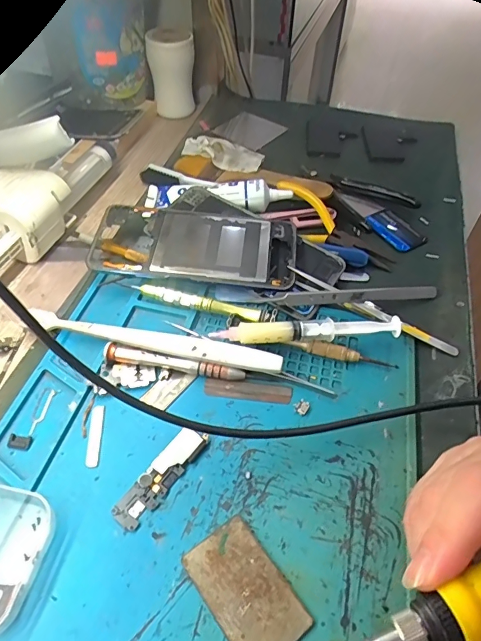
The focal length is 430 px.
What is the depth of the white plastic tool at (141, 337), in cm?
29.5
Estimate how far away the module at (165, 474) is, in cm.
24.6
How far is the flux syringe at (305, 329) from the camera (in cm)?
29.8
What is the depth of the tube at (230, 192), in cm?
40.5
